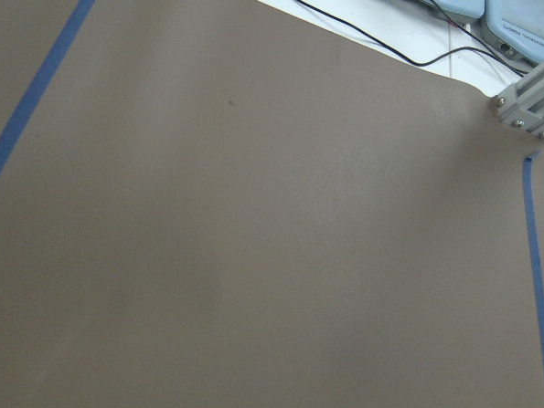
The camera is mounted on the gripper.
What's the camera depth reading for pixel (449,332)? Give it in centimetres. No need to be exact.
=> 30
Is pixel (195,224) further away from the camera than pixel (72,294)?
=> Yep.
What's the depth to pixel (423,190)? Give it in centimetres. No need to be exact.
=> 34
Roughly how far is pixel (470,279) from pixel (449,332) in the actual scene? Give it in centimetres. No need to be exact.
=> 5
